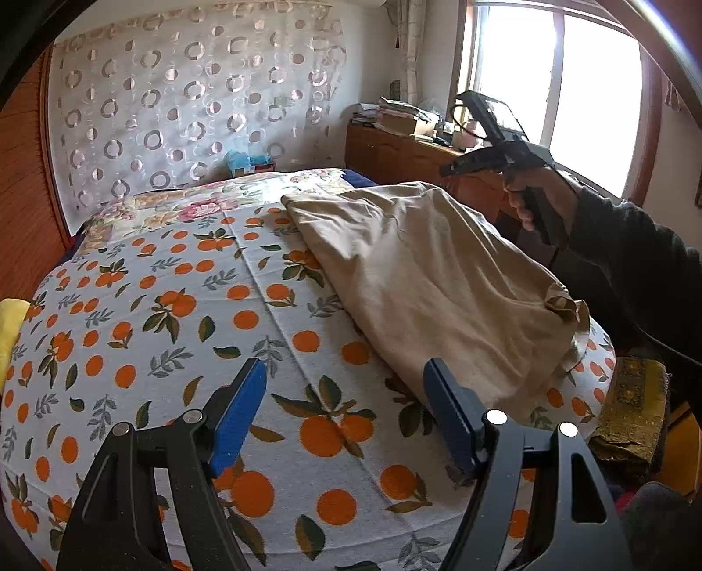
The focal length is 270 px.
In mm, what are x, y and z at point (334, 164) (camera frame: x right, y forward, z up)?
(-87, 2100, 1103)

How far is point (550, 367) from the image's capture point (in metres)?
0.172

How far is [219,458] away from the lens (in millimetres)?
62

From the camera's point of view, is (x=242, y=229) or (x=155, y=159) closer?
(x=242, y=229)

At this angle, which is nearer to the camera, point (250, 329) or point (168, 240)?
point (250, 329)

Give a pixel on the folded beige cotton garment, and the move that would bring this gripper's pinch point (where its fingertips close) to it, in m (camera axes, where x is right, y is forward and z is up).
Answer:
(421, 281), offset (0.071, 0.113, 0.047)

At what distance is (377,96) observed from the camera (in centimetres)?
187.6

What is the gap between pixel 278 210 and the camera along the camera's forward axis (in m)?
0.356

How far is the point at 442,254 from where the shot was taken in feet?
0.908

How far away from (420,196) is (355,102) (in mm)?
2035

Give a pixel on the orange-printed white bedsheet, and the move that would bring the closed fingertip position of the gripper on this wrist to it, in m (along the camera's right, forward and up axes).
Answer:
(176, 316), offset (-0.136, 0.059, 0.017)

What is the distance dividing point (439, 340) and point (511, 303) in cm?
9.4

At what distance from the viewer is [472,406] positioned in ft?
0.260

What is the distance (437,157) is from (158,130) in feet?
5.940

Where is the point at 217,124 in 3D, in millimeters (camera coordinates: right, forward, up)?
(-877, 1451, 1181)

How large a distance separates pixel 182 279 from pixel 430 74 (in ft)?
7.384

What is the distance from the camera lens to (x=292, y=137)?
179.2cm

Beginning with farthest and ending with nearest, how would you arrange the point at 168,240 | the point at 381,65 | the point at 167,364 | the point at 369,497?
the point at 381,65 → the point at 168,240 → the point at 167,364 → the point at 369,497

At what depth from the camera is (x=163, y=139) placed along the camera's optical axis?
1.293m
